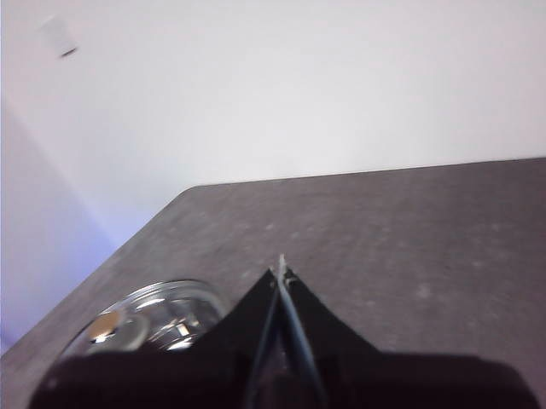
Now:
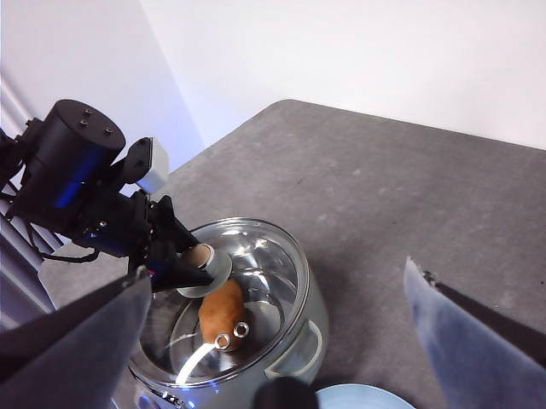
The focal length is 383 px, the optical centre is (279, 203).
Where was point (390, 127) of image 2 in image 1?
[290, 184]
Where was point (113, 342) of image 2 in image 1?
on the gripper
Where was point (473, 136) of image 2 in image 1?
[360, 173]
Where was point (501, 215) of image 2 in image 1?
[398, 224]
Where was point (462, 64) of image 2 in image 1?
[330, 115]
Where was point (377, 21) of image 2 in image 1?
[252, 98]
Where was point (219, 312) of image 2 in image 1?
hidden
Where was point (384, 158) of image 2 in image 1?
[291, 209]
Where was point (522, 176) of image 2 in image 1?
[406, 191]
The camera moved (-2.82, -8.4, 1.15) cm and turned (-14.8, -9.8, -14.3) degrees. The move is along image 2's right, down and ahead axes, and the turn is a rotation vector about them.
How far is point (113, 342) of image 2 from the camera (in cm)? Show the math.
In image 1: it moves with the camera, so can't triangulate
Estimated depth ≈ 10.5 cm
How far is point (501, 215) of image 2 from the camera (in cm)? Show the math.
In image 1: (398, 224)
Lens distortion: small
Corrected for the turn = (398, 224) rotated by (14.8, 9.8, 14.3) degrees = (479, 163)
Parallax in y = 163 - 215 = -52 px
Pixels from centre = 163 - 203 = -40 px
Depth = (focal length × move down - pixels from centre × move ahead) / parallax = (383 × (-8.4) - (-40) × 1.15) / (-52) = (-3217.2 - (-46)) / (-52) = -3171.2 / (-52) = 61.0 cm
